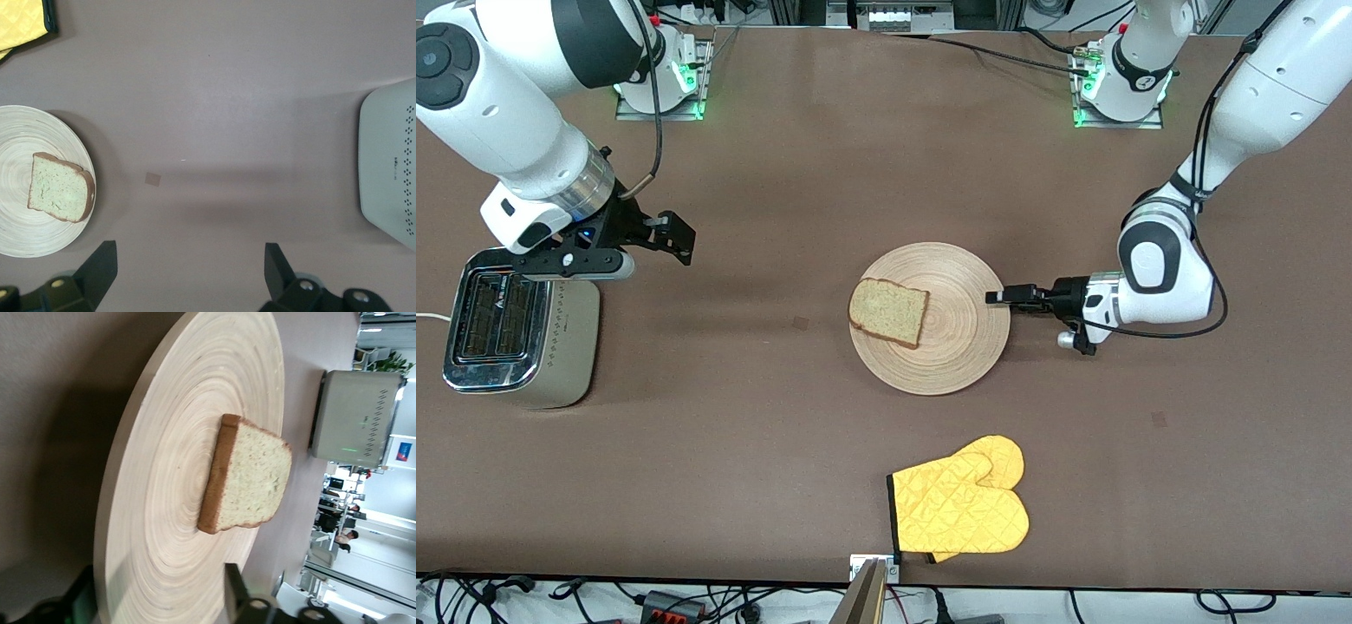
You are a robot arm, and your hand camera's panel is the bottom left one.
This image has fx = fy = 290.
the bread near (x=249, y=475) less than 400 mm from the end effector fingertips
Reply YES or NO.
YES
